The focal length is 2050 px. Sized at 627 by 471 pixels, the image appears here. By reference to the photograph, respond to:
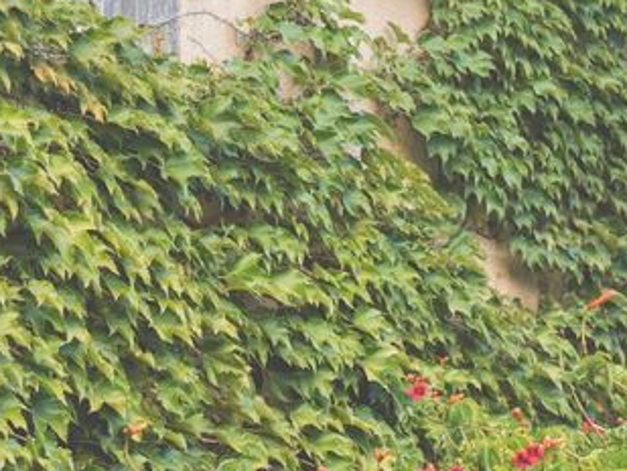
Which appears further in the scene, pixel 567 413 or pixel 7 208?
pixel 567 413

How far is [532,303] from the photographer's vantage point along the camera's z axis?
7.20 m

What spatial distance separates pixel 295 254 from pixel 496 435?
0.74 metres

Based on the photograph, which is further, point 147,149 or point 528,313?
point 528,313

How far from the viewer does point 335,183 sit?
19.6ft

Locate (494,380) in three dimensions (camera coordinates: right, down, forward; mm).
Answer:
(565, 454, 6416)

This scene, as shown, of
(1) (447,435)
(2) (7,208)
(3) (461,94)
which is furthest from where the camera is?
(3) (461,94)

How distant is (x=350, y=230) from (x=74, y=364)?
52.7 inches

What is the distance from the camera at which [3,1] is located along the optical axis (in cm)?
497

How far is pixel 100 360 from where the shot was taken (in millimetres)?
4953

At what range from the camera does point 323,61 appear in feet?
21.0

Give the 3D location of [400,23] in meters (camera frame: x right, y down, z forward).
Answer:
(0.29, -0.72, 6.95)

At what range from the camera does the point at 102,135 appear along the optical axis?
527 centimetres

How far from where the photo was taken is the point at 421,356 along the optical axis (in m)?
6.28

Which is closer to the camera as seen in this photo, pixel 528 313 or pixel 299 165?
pixel 299 165

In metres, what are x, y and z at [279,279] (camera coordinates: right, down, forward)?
(-0.09, 0.12, 5.60)

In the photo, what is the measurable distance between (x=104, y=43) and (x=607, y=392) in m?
2.40

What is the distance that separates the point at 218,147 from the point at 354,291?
594mm

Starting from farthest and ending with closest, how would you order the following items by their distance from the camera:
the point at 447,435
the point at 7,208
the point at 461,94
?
the point at 461,94 > the point at 447,435 > the point at 7,208

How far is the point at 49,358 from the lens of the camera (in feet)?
15.7

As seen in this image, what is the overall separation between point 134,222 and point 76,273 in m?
0.35

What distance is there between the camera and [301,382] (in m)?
5.65

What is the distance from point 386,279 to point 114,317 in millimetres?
1186
